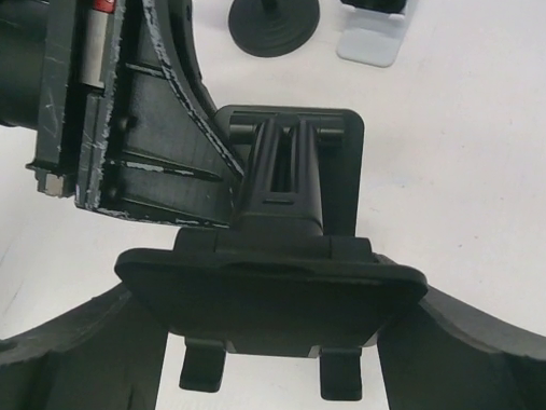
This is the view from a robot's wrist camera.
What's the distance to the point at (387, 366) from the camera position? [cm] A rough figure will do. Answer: 12 cm
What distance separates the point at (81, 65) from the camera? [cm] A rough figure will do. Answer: 16 cm
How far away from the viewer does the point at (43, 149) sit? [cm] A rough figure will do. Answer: 16 cm
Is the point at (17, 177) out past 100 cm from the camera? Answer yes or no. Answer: No
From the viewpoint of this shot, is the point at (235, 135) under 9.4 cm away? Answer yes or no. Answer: No
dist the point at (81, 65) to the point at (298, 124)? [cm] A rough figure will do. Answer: 9 cm
